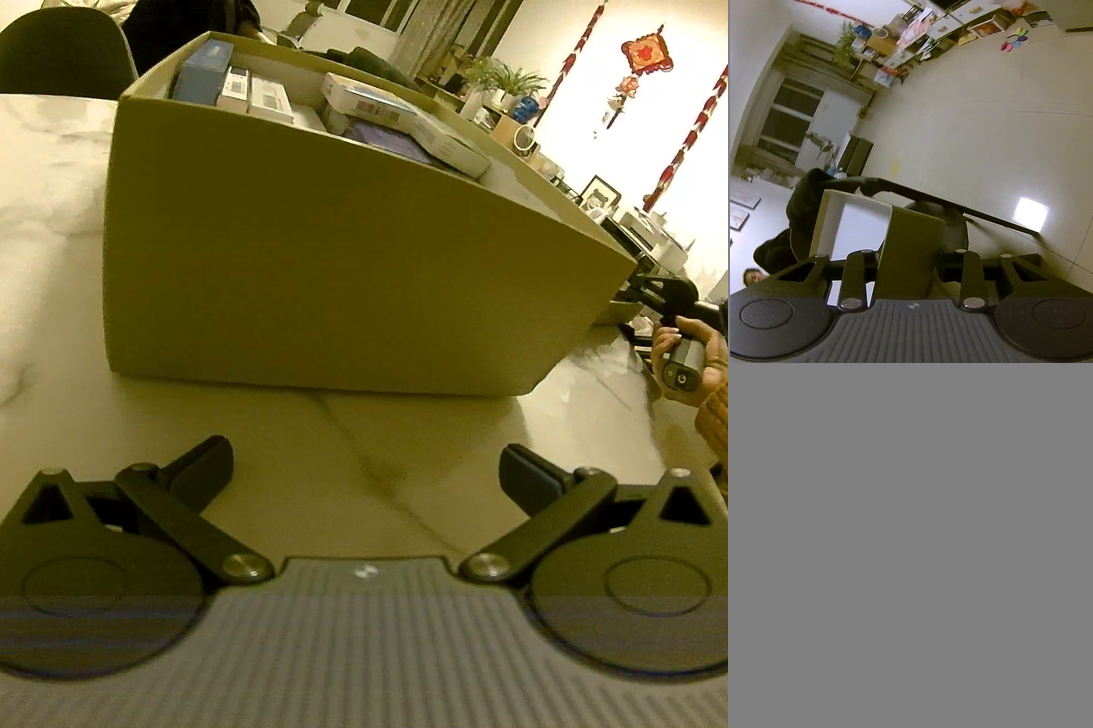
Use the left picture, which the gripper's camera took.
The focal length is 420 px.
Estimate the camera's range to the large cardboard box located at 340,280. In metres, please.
The camera is 0.149 metres from the large cardboard box located at 340,280.
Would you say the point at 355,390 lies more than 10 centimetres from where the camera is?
yes
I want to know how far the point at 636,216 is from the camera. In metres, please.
The point at 636,216 sits about 1.752 metres away.
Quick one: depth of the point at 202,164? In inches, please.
That's 4.0 inches.
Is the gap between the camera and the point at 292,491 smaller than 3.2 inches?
no
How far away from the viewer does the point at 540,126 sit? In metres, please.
Somewhere near 2.740 metres.
